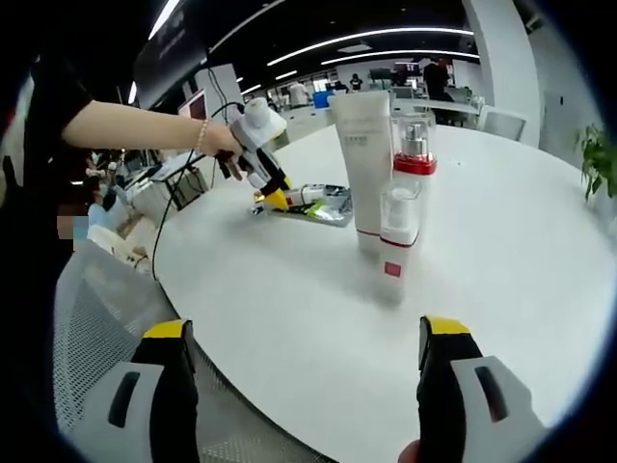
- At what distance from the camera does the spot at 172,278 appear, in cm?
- 31.3cm
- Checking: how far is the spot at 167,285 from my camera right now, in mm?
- 298mm
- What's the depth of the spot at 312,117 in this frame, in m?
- 2.472m
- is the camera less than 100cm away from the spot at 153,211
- no
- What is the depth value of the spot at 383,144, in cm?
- 16.5cm
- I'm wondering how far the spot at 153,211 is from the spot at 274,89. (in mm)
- 4855mm
